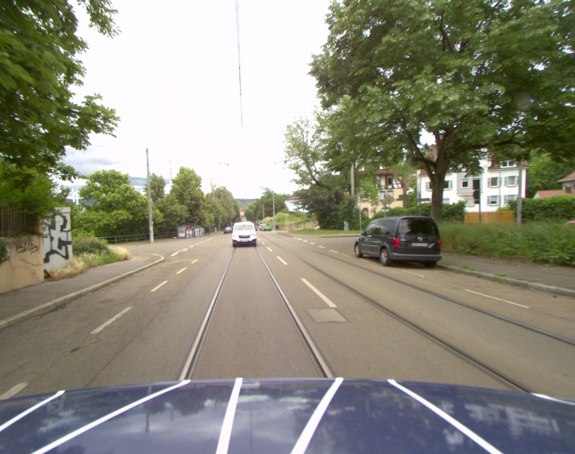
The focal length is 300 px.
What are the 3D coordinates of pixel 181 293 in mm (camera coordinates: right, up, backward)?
(-2803, -1735, -7373)

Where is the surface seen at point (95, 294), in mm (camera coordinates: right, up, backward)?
(-5503, -1950, -7683)

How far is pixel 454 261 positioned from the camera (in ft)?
42.4

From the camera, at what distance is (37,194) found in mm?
7218

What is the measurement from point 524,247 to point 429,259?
3.15 metres

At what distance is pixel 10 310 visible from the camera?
5.50 meters

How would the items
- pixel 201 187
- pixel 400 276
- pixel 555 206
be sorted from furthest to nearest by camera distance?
1. pixel 201 187
2. pixel 555 206
3. pixel 400 276

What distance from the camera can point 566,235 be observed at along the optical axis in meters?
10.2

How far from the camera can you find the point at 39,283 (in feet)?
24.6

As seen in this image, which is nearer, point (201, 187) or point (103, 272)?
point (103, 272)

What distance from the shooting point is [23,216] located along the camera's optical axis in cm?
682

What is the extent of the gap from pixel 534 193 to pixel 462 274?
73221 millimetres

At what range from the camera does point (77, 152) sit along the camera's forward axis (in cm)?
547

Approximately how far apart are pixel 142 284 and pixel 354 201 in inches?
1173

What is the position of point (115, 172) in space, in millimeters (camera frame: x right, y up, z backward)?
(-21273, 6708, -33484)

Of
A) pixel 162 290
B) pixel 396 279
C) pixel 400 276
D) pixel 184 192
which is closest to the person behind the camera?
pixel 162 290

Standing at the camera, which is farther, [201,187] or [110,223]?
[201,187]

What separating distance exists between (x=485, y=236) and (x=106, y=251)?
1663cm

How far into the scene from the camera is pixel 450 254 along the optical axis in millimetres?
14229

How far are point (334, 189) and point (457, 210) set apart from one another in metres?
13.3

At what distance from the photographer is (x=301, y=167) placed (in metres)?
41.7

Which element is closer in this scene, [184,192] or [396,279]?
[396,279]

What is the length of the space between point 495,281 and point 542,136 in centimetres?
1215
